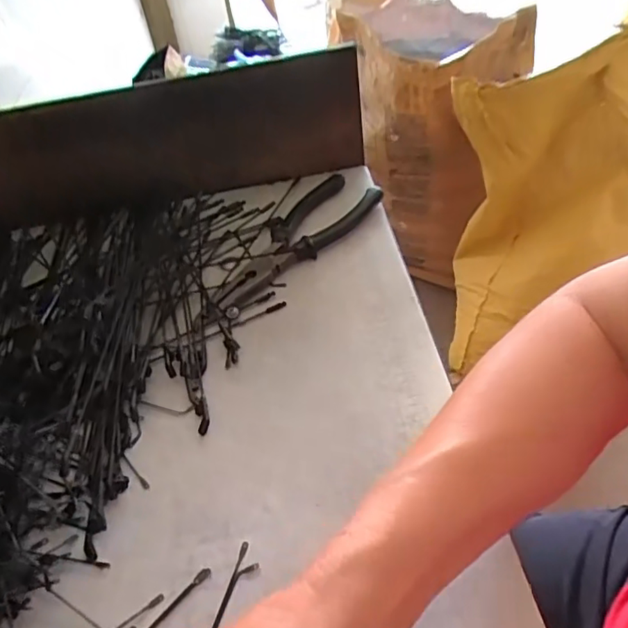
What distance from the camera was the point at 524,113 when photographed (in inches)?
33.30

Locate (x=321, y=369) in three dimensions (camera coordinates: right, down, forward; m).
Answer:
(0.005, 0.038, 0.380)

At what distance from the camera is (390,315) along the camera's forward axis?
0.409 metres

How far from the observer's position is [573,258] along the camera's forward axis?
1026mm

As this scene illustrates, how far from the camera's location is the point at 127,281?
0.418 m

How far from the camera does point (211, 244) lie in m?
0.471

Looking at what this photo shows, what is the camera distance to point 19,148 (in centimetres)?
46.5

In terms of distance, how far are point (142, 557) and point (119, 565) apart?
1.3 cm

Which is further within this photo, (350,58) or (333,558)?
(350,58)

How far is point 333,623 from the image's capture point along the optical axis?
0.579 ft

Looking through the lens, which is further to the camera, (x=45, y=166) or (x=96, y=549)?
(x=45, y=166)

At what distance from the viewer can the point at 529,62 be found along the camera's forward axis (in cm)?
113.6

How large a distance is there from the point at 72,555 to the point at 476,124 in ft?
2.676

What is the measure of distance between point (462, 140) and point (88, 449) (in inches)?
37.74

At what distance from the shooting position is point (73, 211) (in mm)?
509

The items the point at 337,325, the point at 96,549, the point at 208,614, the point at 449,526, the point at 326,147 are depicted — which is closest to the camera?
the point at 449,526

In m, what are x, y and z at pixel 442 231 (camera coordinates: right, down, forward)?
(0.281, -0.180, 1.204)

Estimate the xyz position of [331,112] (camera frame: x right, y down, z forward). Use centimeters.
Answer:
(1.6, -19.2, 52.3)

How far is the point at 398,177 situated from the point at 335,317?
0.794 metres

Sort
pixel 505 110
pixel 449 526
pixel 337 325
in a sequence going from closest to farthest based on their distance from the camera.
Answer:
pixel 449 526
pixel 337 325
pixel 505 110

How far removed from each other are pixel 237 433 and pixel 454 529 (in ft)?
0.564

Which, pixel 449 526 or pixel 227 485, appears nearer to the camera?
pixel 449 526

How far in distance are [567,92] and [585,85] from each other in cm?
3.0
